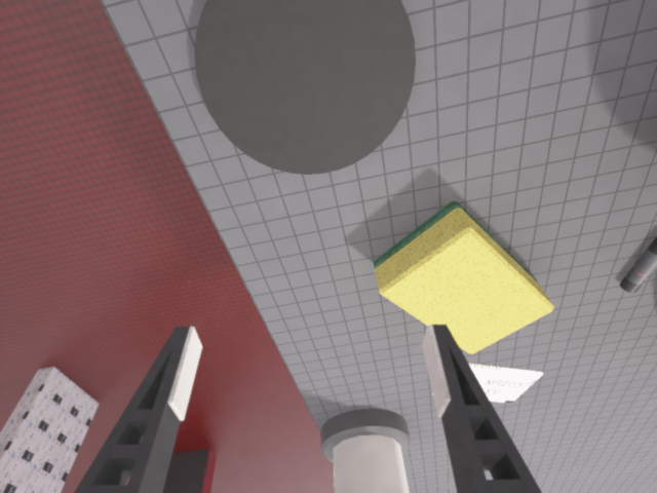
Between the sponge seen at <460, 280> and the card seen at <504, 381>, what's closest to the camera?
Options: the card | the sponge
the sponge
Is the battery seen at <641, 269> nearer the camera than the coaster seen at <305, 77>, or is it the reverse?
Options: the coaster | the battery
the coaster
Is it the case that the surface at <571, 343> is closer to the camera than the surface at <338, 9>?
Options: No | Yes
No
Which is nearer in depth, the surface at <187, 73> or the surface at <515, 307>?
Options: the surface at <187, 73> | the surface at <515, 307>
the surface at <187, 73>
